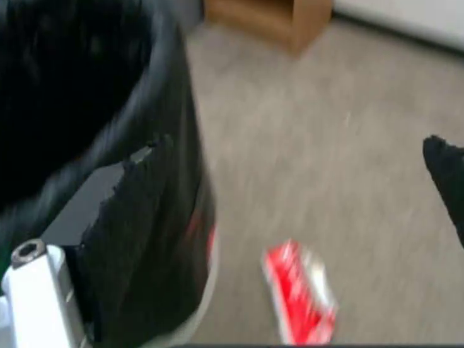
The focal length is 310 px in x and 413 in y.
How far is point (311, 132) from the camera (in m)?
0.812
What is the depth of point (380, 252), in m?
0.591
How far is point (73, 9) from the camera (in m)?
0.314
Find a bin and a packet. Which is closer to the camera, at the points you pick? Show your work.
Bin: at (65, 77), depth ≈ 33.2 cm
Packet: at (299, 290), depth ≈ 51.6 cm
Compare the depths: 33.2 < 51.6
Closer: bin
